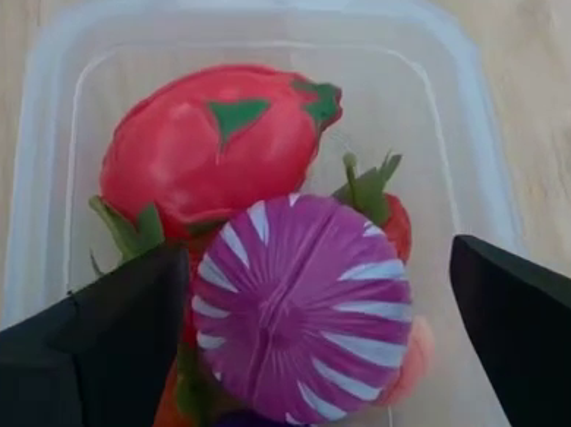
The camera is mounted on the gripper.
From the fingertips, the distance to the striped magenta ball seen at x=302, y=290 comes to 0.010 m.
